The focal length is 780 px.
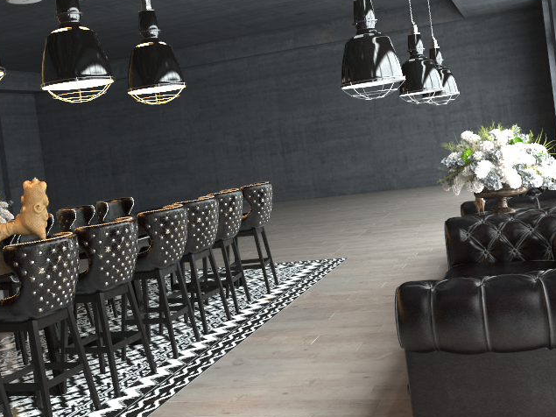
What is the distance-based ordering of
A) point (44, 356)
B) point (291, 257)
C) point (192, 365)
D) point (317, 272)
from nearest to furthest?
point (192, 365)
point (44, 356)
point (317, 272)
point (291, 257)

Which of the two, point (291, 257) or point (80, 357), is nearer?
point (80, 357)

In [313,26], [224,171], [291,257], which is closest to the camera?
[291,257]

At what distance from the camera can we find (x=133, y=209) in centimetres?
2143

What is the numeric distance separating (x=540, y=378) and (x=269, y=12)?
14.3 metres

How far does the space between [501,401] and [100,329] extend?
10.0 feet

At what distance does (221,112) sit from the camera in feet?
66.6

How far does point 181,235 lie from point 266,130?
47.1 ft

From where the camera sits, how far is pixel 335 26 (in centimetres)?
1893

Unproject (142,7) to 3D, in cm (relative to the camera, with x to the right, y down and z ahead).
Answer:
(-137, -203, 772)

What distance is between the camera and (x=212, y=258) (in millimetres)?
6682

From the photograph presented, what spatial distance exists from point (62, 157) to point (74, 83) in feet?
52.0

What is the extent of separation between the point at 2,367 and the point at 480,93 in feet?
47.6

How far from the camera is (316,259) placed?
9.60m

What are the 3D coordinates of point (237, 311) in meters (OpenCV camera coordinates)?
(-0.36, 0.92, 7.05)

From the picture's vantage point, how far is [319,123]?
19.5m

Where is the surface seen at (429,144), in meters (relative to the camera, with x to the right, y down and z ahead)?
(3.65, -1.56, 18.74)

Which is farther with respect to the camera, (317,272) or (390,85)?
(390,85)

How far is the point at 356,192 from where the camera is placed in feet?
63.7

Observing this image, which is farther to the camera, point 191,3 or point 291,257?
point 191,3

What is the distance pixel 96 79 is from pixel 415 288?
12.4 ft

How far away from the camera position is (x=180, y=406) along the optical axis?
4647 millimetres

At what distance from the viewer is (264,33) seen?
1950cm
